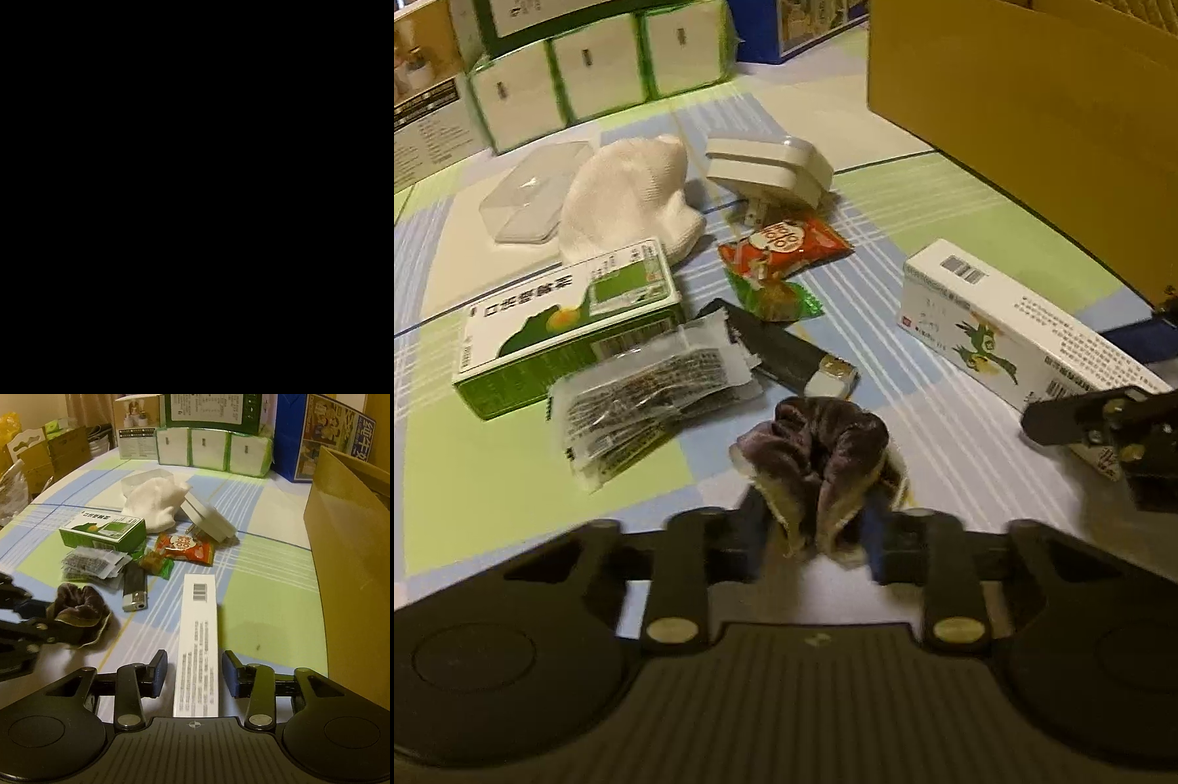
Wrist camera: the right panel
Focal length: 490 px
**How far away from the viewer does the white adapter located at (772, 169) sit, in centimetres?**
23.9

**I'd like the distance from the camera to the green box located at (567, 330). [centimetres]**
19.9

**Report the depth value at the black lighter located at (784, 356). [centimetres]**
20.8

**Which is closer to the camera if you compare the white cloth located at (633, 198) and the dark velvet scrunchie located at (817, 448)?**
dark velvet scrunchie

